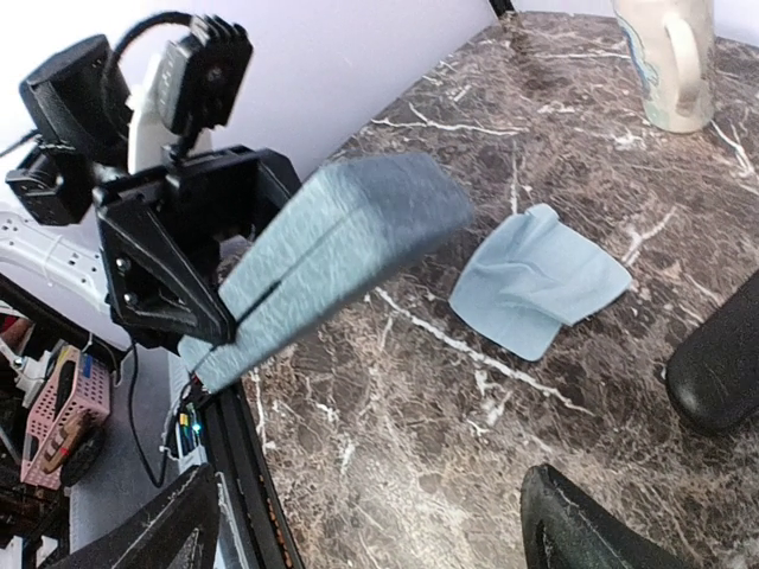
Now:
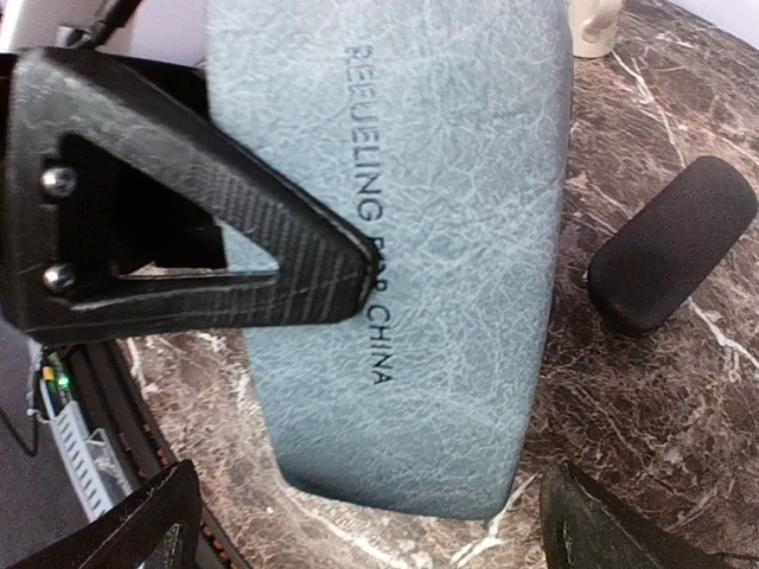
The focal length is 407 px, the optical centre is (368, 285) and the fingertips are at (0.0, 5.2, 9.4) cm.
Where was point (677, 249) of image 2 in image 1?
out of view
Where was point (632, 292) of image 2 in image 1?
[707, 389]
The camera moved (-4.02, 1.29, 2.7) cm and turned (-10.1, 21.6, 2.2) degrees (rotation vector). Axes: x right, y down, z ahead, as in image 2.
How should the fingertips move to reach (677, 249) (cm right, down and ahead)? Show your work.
Same point in image 1: out of view, so can't triangulate
Estimated depth: about 19.6 cm
Right of the camera: about 18.7 cm
Down from the camera: about -2.2 cm
Offset = (right, down, depth) - fingertips = (18.7, -2.2, 19.6) - (0.0, 5.2, 9.4) = (18.7, -7.4, 10.2) cm
If I closed now, would that point be between the fingertips? no
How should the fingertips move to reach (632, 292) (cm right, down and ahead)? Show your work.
Same point in image 1: (707, 389)
Lens distortion: too large to triangulate
Estimated depth: about 20.0 cm
Right of the camera: about 15.2 cm
Down from the camera: about 0.4 cm
Offset = (right, down, depth) - fingertips = (15.2, 0.4, 20.0) - (0.0, 5.2, 9.4) = (15.2, -4.8, 10.6) cm
If I closed now, would that point be between the fingertips? no
